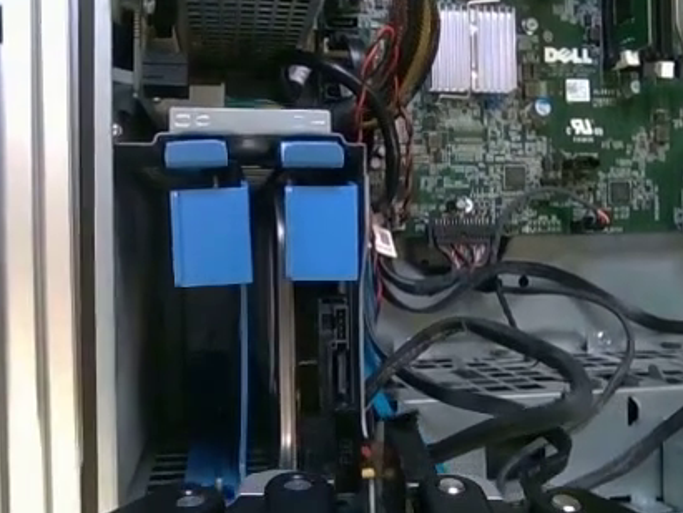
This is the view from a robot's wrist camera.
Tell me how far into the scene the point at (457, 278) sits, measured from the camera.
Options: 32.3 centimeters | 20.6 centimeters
32.3 centimeters
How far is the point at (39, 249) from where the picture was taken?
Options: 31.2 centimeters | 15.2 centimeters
31.2 centimeters
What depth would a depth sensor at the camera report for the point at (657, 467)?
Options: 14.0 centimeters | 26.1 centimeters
26.1 centimeters
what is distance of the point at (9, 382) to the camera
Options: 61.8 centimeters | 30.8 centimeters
30.8 centimeters
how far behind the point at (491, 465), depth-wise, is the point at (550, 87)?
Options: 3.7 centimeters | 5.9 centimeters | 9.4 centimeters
9.4 centimeters
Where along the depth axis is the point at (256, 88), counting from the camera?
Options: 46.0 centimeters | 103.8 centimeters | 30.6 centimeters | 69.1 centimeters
30.6 centimeters
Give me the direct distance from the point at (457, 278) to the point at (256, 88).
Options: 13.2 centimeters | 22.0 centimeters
13.2 centimeters
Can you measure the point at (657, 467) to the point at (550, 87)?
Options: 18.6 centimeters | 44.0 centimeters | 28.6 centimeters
18.6 centimeters
